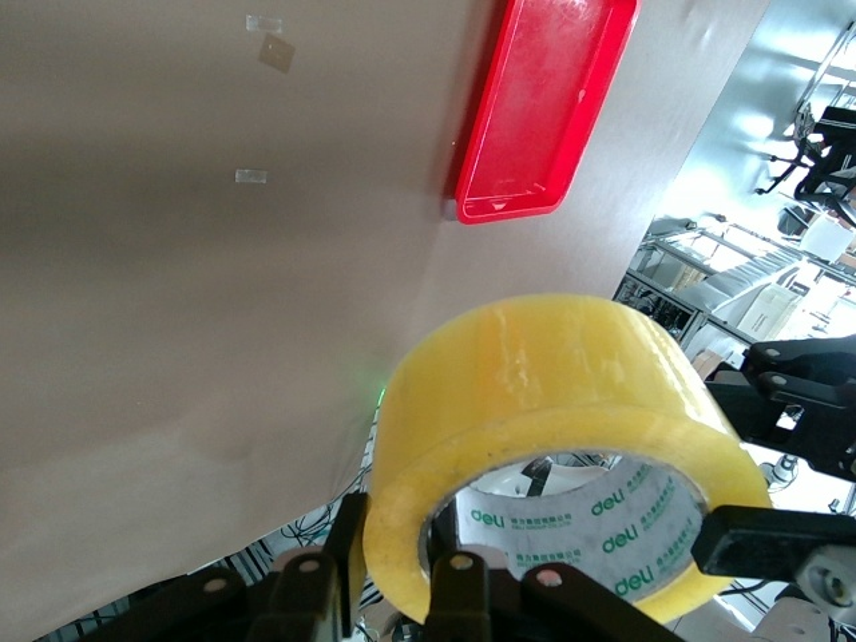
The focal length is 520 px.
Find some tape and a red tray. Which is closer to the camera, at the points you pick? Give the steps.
Tape: at (524, 380), depth ≈ 11.9 cm
Red tray: at (559, 47), depth ≈ 68.6 cm
Depths: 11.9 < 68.6
Closer to the camera: tape
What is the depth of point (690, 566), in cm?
14.9
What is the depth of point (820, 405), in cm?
21.6
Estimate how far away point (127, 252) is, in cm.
45.5
